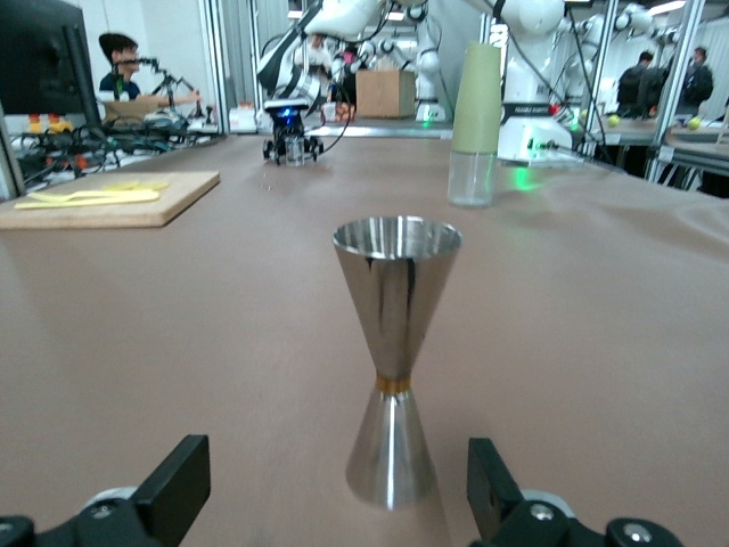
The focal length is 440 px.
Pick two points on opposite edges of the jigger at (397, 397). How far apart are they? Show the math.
Real size ≈ 12.4 cm
Edge pixels: (397, 217), (397, 506)
Size in the image = 506 − 217 = 289 px
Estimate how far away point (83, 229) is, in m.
0.57
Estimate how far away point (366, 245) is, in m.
0.17
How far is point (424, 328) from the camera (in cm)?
16.6
